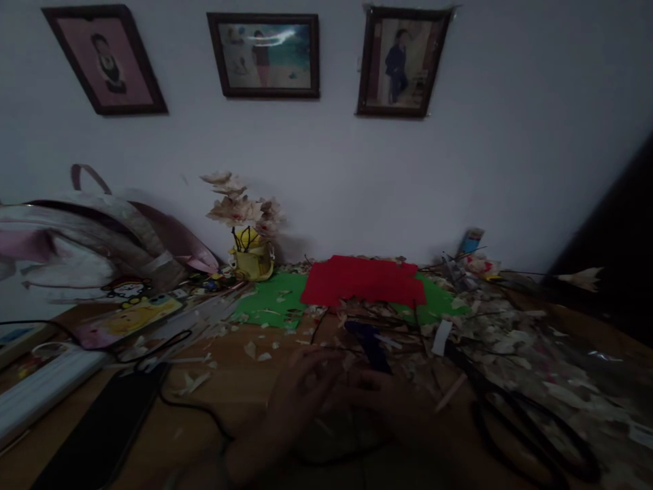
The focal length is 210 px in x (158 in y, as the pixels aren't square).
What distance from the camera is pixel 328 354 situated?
0.265 metres

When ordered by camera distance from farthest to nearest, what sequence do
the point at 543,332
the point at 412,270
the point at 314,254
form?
the point at 314,254 > the point at 412,270 > the point at 543,332

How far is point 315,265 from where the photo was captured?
1.989ft

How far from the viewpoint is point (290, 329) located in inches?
17.07

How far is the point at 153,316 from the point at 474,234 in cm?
83.7

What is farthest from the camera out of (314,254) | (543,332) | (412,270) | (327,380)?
(314,254)

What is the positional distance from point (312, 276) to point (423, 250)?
0.374 meters

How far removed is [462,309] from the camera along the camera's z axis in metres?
0.486

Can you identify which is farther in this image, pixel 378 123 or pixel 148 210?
pixel 148 210

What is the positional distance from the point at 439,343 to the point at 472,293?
0.259 meters

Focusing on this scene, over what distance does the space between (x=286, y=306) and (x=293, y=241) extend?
26.8 centimetres

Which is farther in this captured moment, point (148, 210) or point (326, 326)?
point (148, 210)

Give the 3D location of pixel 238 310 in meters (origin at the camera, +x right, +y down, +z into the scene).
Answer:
(-0.197, 0.196, 0.480)

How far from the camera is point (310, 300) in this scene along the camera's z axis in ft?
1.672

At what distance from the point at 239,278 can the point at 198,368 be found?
25.5 centimetres

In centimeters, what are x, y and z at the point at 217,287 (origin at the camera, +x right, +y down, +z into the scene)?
(-27.9, 14.5, 55.3)

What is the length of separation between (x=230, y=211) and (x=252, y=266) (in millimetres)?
271

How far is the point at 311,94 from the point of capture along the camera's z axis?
446mm

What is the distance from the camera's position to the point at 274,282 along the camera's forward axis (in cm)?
58.7

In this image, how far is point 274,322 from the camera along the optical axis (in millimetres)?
449

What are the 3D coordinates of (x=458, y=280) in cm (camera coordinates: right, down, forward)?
(35.9, 12.9, 57.7)

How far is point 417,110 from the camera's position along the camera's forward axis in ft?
1.510

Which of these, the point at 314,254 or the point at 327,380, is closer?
the point at 327,380
